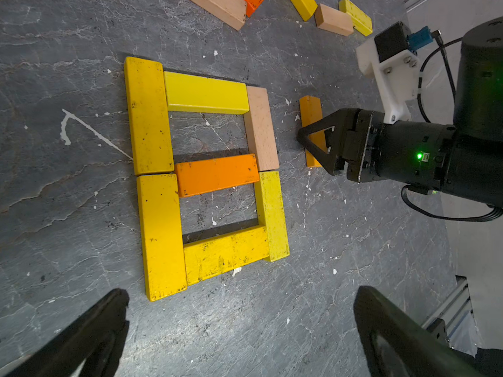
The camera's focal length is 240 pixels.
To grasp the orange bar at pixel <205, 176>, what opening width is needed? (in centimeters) 2.7 centimeters
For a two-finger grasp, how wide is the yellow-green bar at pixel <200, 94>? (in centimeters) 3.2 centimeters
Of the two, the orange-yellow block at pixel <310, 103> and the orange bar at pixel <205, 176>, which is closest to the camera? the orange bar
